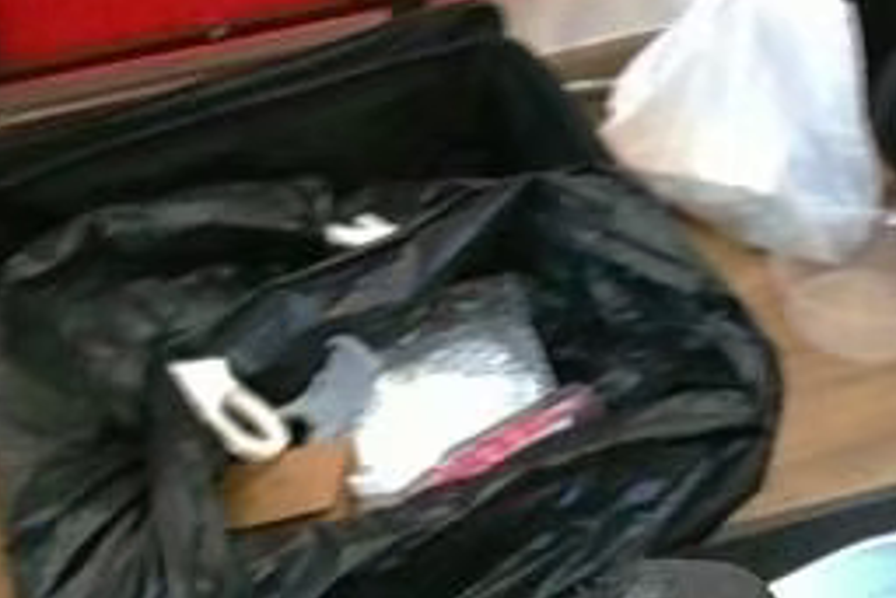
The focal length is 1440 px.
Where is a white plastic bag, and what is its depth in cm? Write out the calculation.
Location: (733, 113)
Opposite edges: (621, 78), (858, 63)
Apparent size = sqrt((858 - 621)^2 + (78 - 63)^2) = 237 px
Actual size: about 21.6 cm
Depth = focal length * actual size / apparent size = 1440 * 21.6 / 237 = 131.2 cm
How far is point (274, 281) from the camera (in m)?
0.994
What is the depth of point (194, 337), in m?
1.002
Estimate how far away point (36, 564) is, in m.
0.791
